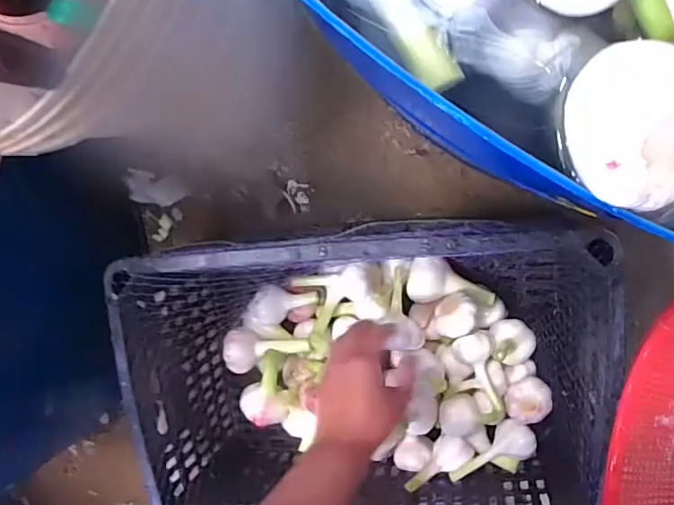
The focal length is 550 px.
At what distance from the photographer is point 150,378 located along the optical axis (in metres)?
0.510

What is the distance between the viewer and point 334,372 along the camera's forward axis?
45.5 centimetres

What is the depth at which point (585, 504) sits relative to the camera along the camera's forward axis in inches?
17.56

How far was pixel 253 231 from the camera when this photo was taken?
68.9cm

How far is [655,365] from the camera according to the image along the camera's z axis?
13.95 inches

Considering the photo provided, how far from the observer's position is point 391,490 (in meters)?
0.560

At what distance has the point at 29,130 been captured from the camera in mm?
313

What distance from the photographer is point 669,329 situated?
0.320m

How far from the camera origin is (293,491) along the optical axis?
0.369 m

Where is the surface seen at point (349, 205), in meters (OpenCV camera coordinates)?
(0.015, -0.057, 0.671)
